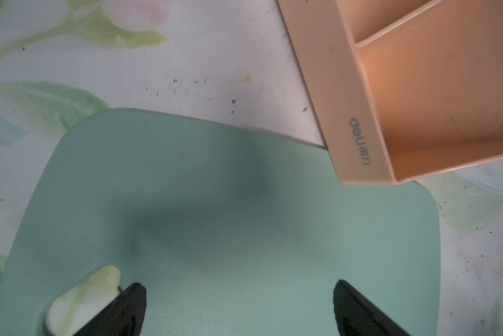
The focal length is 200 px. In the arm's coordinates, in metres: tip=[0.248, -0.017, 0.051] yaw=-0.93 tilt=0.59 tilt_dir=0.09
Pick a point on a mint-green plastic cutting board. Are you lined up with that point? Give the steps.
Mint-green plastic cutting board: at (222, 215)
Spot straight below the gripper: (220, 247)
Offset right in the picture ≈ 0.001 m
Offset up in the picture ≈ 0.020 m
Picture right, in the arm's axes = (cos(yaw), sin(yaw)) = (cos(-0.93), sin(-0.93)) = (0.598, -0.802)
Picture up, in the arm's axes = (-sin(yaw), cos(yaw)) = (0.802, 0.598)
Move = offset right * picture right + offset up * picture up = 0.001 * (0.598, -0.802) + 0.020 * (0.802, 0.598) = (0.017, 0.011) m
New position = tip + move = (0.248, -0.017) + (0.017, 0.011) = (0.265, -0.006) m
Distance to move = sqrt(0.017^2 + 0.011^2) = 0.02025 m
Lined up (within 0.02 m)? 0.02025 >= 0.02, so no
